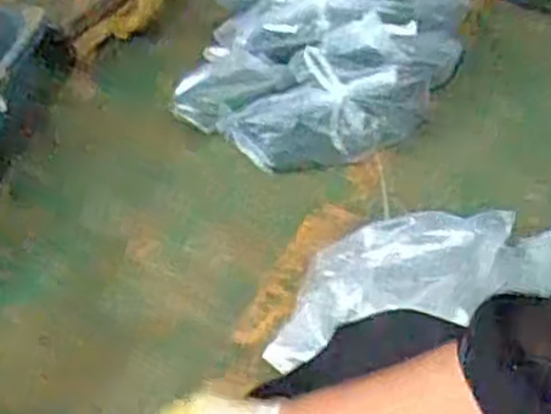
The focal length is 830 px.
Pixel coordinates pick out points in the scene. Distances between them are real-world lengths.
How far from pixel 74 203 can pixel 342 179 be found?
1.365ft

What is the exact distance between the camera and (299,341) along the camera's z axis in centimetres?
100.0

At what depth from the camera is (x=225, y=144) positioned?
136.8 cm

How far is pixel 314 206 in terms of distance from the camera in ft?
4.221

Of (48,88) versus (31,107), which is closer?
(31,107)

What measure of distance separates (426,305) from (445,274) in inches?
1.92

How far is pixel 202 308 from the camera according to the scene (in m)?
1.154

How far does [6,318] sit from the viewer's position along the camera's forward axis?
1.198 metres

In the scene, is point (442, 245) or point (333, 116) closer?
point (442, 245)

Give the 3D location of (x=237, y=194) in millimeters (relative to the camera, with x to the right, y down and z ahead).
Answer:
(-58, -19, 1325)

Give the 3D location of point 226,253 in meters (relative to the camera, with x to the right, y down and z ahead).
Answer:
(-0.068, 0.067, 1.194)

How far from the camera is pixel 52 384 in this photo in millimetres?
1152

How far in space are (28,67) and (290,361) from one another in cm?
76.6

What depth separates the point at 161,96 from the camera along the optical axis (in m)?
1.655

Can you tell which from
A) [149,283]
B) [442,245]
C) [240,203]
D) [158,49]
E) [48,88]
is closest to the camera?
[442,245]

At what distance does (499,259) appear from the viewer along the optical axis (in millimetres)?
1024

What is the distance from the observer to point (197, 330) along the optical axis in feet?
3.770

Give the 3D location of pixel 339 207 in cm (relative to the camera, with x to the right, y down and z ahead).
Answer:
(10.1, 0.1, 129.1)

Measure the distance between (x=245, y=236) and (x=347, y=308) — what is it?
0.254 m

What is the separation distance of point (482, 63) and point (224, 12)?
518mm

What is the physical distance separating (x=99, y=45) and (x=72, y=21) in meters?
0.063

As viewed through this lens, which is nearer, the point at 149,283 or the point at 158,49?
the point at 149,283

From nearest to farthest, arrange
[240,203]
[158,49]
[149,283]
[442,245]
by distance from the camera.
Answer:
1. [442,245]
2. [149,283]
3. [240,203]
4. [158,49]
